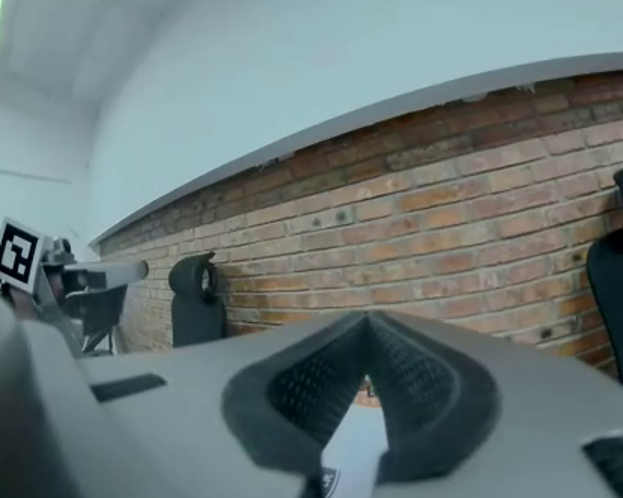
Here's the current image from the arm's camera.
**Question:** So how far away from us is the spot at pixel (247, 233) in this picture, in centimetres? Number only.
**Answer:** 86.3

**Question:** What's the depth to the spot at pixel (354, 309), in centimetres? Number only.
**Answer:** 66.3

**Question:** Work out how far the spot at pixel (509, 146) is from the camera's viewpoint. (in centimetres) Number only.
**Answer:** 38.5

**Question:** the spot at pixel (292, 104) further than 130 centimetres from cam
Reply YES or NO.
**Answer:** NO

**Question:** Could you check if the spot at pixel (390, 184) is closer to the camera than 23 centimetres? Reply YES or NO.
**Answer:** NO

